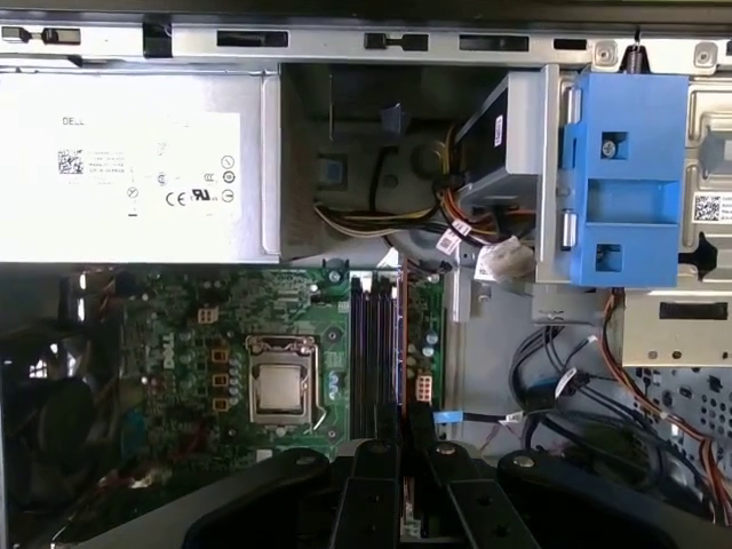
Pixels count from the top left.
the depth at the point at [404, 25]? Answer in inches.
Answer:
~6.7 in
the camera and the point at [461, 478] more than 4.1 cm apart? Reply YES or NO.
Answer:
YES
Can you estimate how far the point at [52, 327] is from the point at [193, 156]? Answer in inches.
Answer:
~5.5 in
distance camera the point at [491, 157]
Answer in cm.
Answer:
~20.6 cm
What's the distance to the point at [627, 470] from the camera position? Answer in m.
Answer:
~0.313 m
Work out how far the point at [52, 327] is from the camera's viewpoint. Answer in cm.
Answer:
~24.3 cm
